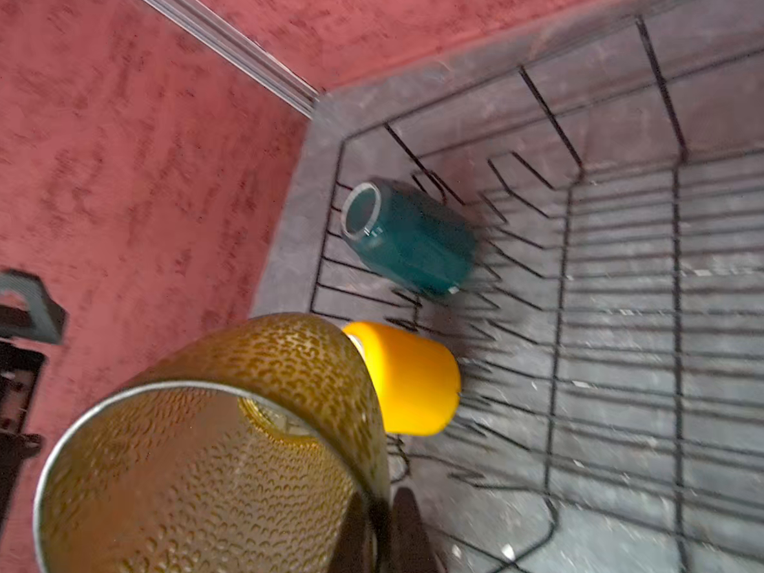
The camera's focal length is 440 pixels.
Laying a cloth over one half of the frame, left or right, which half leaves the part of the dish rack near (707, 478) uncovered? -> left
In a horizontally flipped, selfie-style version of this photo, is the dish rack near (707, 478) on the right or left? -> left
